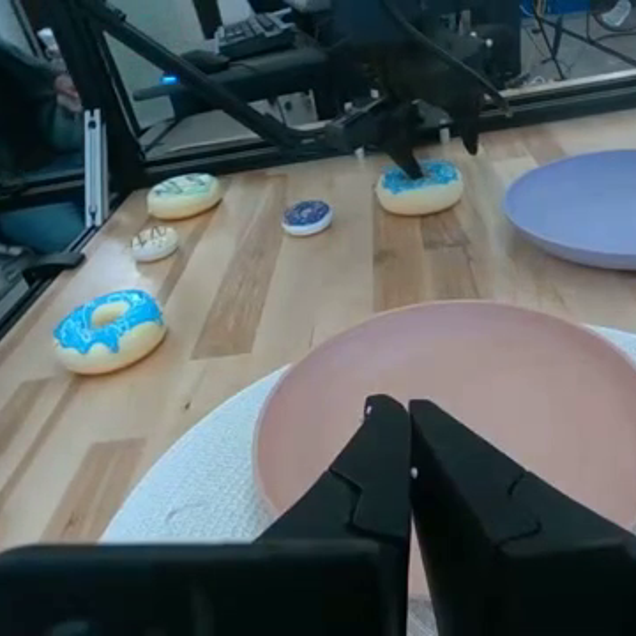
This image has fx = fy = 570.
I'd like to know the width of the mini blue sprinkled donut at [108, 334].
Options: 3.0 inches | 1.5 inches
3.0 inches
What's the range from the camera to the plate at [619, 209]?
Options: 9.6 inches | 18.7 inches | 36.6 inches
18.7 inches
